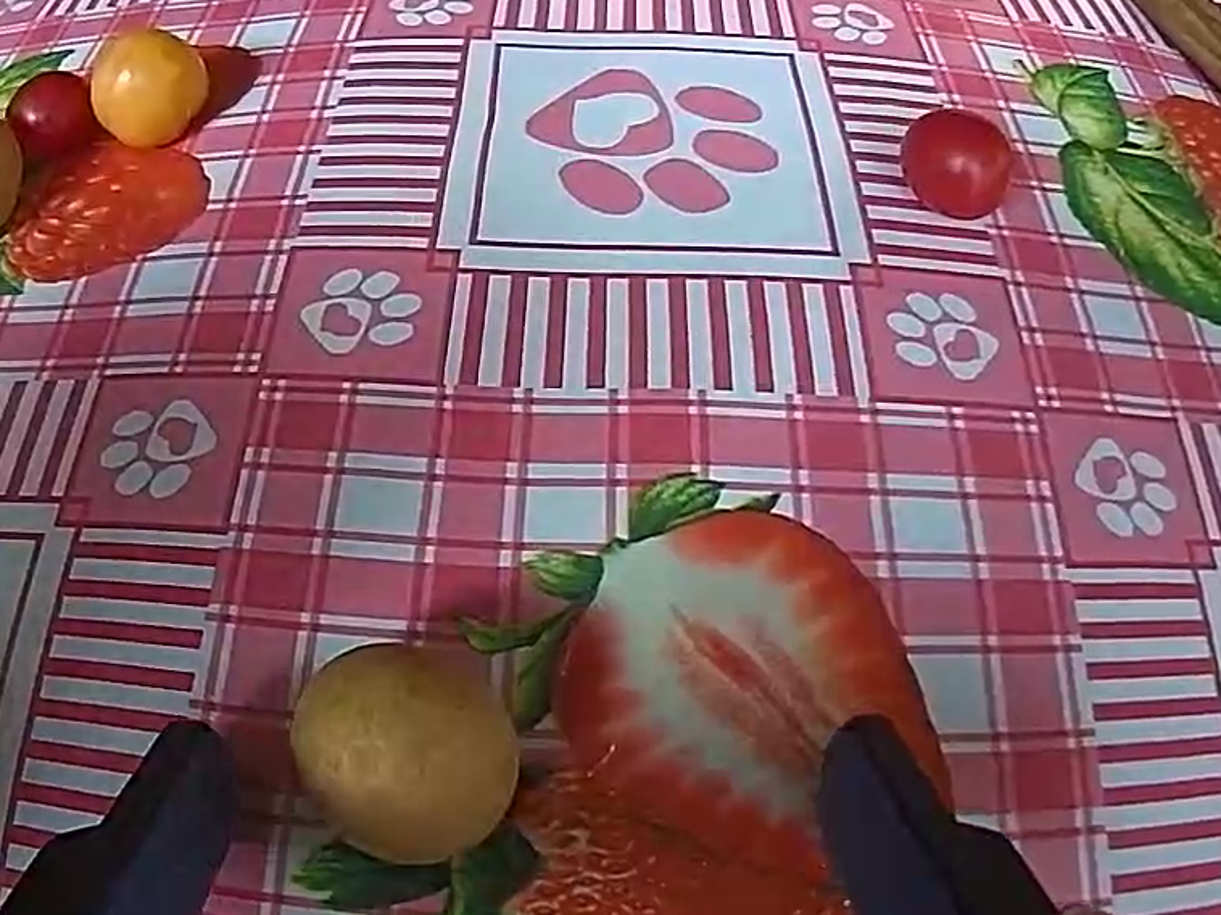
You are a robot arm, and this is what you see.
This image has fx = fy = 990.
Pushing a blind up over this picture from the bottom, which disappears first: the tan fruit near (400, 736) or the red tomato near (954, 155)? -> the tan fruit
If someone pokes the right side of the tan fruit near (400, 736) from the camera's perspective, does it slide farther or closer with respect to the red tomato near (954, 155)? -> farther
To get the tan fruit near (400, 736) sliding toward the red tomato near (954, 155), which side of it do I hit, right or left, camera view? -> left
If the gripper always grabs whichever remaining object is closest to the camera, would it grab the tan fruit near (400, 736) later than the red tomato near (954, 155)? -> no
